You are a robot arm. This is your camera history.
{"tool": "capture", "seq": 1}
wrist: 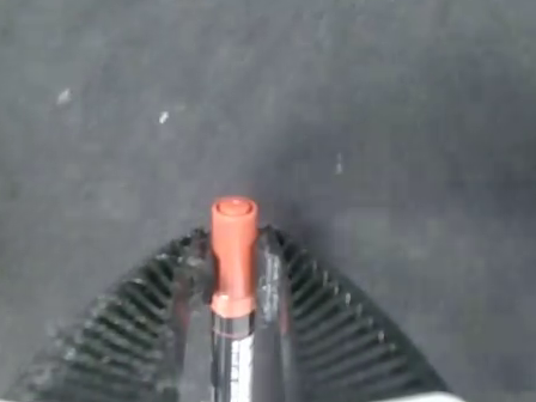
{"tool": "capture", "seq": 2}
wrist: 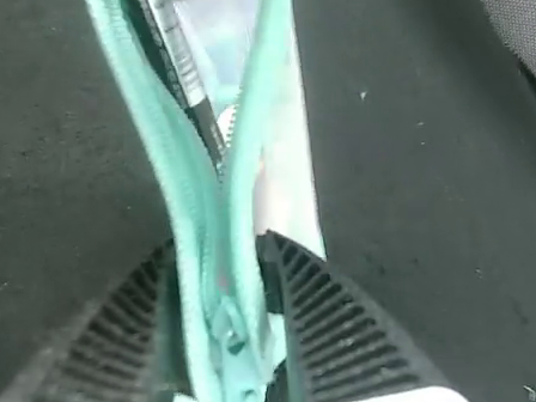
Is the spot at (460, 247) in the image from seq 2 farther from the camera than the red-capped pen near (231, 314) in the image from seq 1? Yes
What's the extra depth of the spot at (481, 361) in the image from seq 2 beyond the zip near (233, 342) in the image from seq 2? Approximately 21.9cm
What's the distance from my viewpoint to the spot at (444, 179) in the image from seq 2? Approximately 39.5cm
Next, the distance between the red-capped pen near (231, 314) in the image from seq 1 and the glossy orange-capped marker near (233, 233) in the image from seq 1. Approximately 2.1cm
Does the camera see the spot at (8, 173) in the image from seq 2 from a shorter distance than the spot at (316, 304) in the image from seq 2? No
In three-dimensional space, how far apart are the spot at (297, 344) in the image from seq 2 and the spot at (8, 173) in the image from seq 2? Approximately 21.7cm
